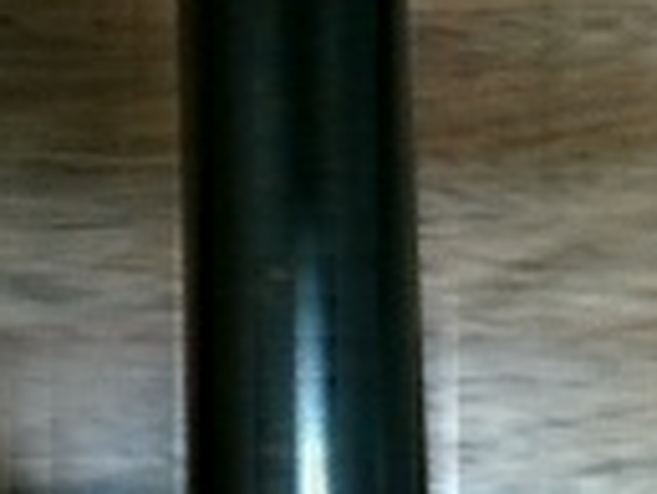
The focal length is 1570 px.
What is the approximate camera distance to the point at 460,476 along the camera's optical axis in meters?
0.206

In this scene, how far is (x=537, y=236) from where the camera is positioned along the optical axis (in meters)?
0.208

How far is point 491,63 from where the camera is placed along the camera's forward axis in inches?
8.24

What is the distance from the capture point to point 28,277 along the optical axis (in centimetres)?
20.6

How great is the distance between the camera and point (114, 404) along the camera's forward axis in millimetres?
206

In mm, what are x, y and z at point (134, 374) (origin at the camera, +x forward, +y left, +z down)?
(206, 25, 17)

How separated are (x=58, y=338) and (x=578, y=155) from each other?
0.072m

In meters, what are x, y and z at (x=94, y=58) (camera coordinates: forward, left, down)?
(0.208, 0.031, -0.025)

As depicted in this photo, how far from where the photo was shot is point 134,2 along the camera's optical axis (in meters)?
0.209

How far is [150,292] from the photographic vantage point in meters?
0.206

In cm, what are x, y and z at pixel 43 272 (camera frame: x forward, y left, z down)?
(20.6, 3.8, 0.3)

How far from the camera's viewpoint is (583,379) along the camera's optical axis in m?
0.207

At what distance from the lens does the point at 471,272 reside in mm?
208
